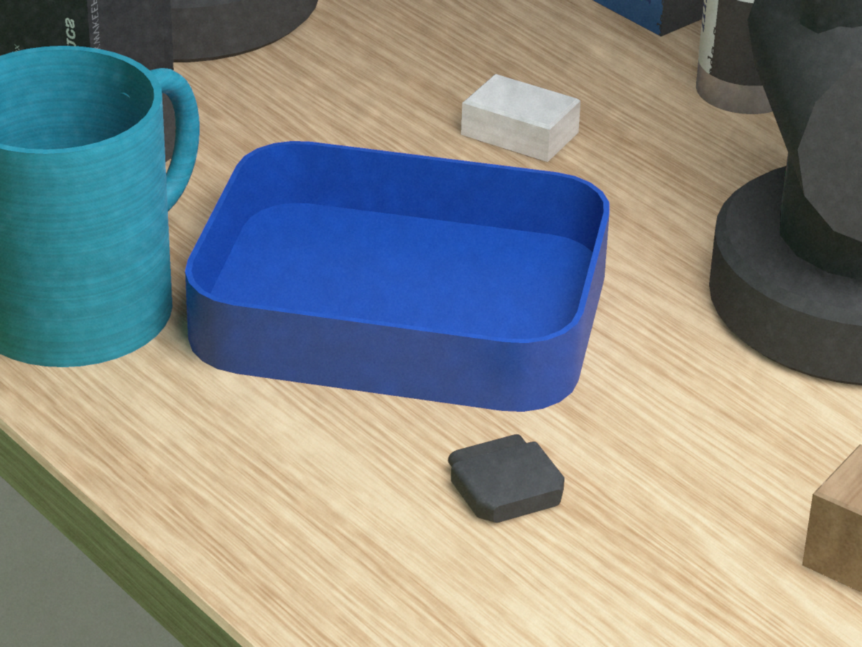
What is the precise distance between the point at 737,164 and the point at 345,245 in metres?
0.189

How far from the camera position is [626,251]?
3.308 ft

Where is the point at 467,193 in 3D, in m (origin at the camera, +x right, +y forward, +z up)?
(0.015, 1.009, 0.055)

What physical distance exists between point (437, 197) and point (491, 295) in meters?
0.061

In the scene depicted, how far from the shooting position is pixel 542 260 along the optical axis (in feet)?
3.267

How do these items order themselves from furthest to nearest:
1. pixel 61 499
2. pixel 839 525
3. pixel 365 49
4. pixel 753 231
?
1. pixel 365 49
2. pixel 753 231
3. pixel 61 499
4. pixel 839 525

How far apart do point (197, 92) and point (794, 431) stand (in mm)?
350

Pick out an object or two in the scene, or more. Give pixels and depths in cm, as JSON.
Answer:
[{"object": "mug", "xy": [87, 203], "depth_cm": 89.3}, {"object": "plug", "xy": [506, 478], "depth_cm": 86.7}]

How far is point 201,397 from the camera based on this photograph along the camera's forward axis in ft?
3.016

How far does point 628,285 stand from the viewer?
988 millimetres

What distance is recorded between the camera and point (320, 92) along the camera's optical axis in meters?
1.111

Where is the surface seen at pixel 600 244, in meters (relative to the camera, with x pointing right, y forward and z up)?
(0.067, 0.953, 0.031)

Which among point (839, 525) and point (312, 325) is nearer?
point (839, 525)

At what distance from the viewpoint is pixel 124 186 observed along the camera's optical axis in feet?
2.948

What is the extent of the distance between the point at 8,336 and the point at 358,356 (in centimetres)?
13.8

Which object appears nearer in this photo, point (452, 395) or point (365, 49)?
point (452, 395)

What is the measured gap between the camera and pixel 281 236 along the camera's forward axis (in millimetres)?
1006

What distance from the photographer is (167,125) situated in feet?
3.439
